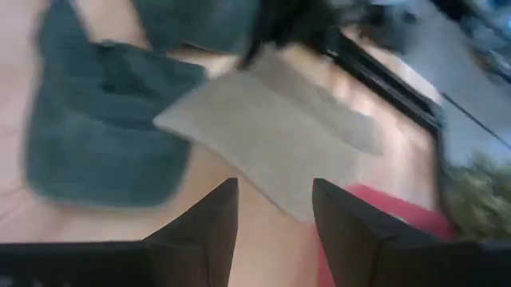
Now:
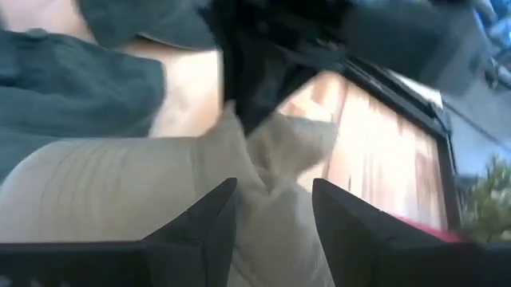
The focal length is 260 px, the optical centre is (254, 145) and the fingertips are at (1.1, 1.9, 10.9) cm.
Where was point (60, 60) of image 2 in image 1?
[130, 67]
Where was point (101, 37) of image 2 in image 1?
[155, 46]
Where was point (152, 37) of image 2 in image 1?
[193, 44]
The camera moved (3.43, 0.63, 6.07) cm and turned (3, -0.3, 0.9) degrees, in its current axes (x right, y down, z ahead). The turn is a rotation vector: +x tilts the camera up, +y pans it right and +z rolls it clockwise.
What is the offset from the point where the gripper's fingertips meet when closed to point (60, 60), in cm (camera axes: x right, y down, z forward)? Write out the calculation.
Same point in image 1: (130, 67)
Lens distortion: small
Without the rotation = (130, 67) rotated by (-3, 0.3, -0.9) degrees = (132, 84)
Disparity in x = 132 - 60 = 72 px
Pixels from centre = 132 - 254 = -122 px
Depth = (focal length × move right - pixels from centre × move ahead) / disparity = (260 × 3.43 - (-122) × 6.07) / 72 = (891.8 - (-740.54)) / 72 = 1632.34 / 72 = 22.7 cm
Right of the camera ≈ -17.2 cm
Down from the camera ≈ -7.5 cm
From the fingertips = (right, down, depth) - fingertips = (-17.2, -7.5, 22.7) - (1.1, 1.9, 10.9) = (-18.3, -9.4, 11.8) cm
Between the fingers? no
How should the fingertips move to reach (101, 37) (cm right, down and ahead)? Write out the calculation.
Same point in image 1: (155, 46)
Lens distortion: small
Without the rotation = (155, 46) rotated by (-3, 0.3, -0.9) degrees = (157, 63)
Disparity in x = 157 - 101 = 56 px
Pixels from centre = 157 - 254 = -97 px
Depth = (focal length × move right - pixels from centre × move ahead) / disparity = (260 × 3.43 - (-97) × 6.07) / 56 = (891.8 - (-588.79)) / 56 = 1480.59 / 56 = 26.4 cm
Right of the camera ≈ -15.8 cm
Down from the camera ≈ -11.1 cm
From the fingertips = (right, down, depth) - fingertips = (-15.8, -11.1, 26.4) - (1.1, 1.9, 10.9) = (-16.9, -13.0, 15.5) cm
Between the fingers? no
